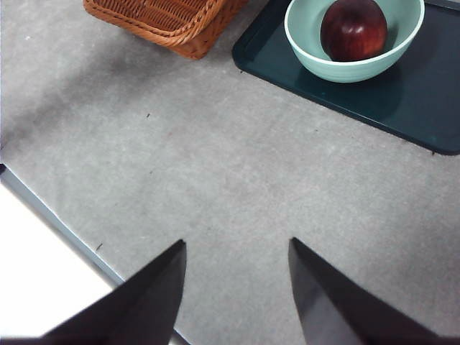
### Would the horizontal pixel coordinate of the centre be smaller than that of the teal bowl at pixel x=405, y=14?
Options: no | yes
yes

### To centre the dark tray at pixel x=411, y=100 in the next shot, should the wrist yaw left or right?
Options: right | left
right

